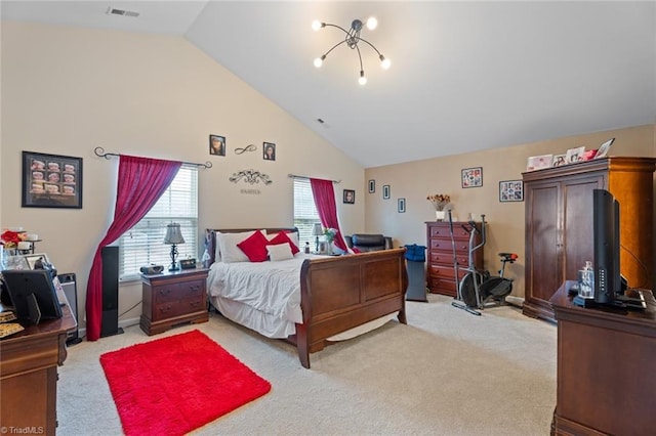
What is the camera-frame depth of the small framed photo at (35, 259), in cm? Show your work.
Edges: (26, 262), (48, 257)
Real size across the view: about 17.7 cm
Size in the image = sqrt((48 - 26)^2 + (262 - 257)^2) = 23 px
Focal length: about 300 px
Depth = focal length * real size / size in the image = 300 * 17.7 / 23 = 230.9 cm
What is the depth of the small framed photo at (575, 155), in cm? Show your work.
Edges: (565, 156), (584, 152)
Real size across the view: about 25.1 cm
Size in the image = sqrt((584 - 565)^2 + (156 - 152)^2) = 19 px
Depth = focal length * real size / size in the image = 300 * 25.1 / 19 = 396.3 cm
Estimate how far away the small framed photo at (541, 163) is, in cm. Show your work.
Edges: (526, 164), (553, 160)
Real size across the view: about 37.5 cm
Size in the image = sqrt((553 - 526)^2 + (164 - 160)^2) = 27 px
Depth = focal length * real size / size in the image = 300 * 37.5 / 27 = 416.7 cm
